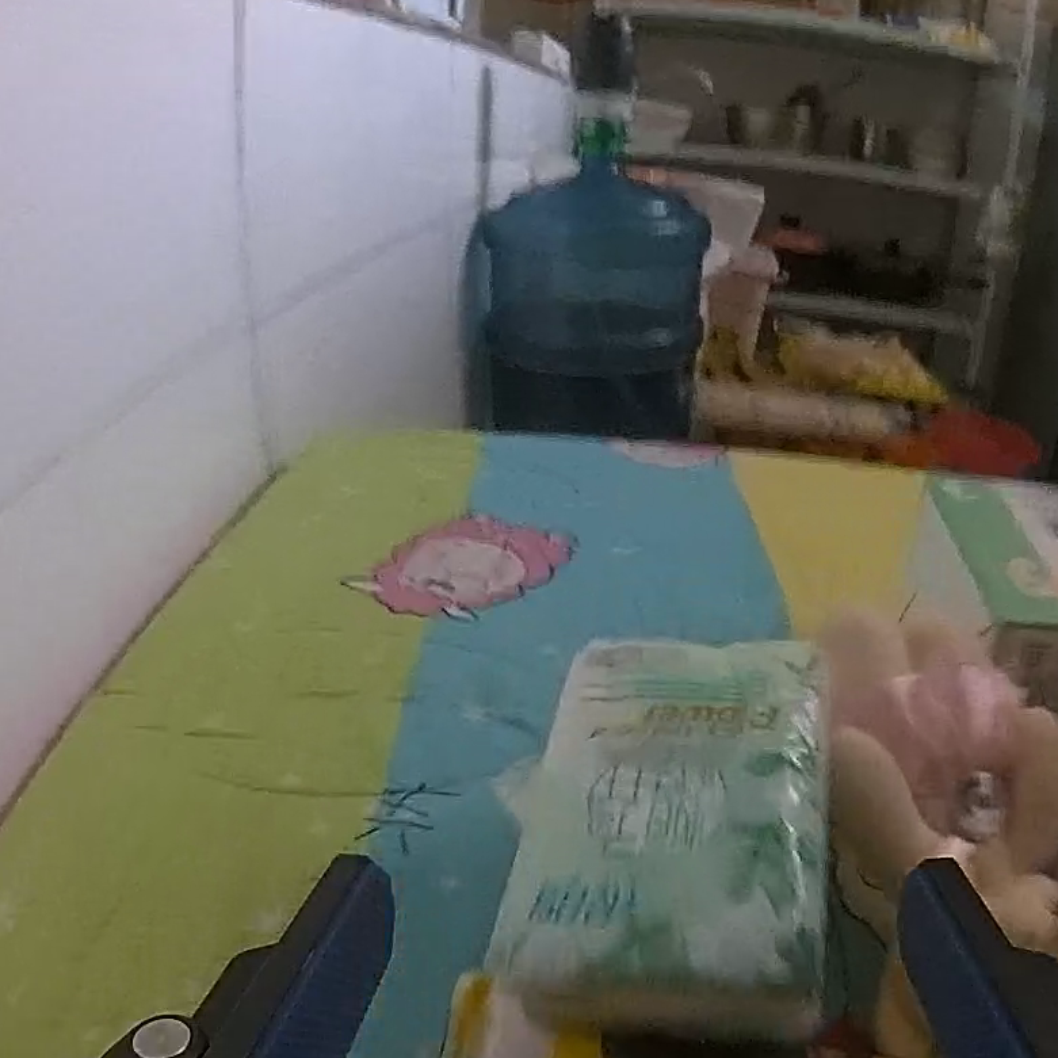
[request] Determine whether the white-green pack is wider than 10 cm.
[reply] Nope.
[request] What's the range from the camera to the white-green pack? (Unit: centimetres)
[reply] 12.9 cm.
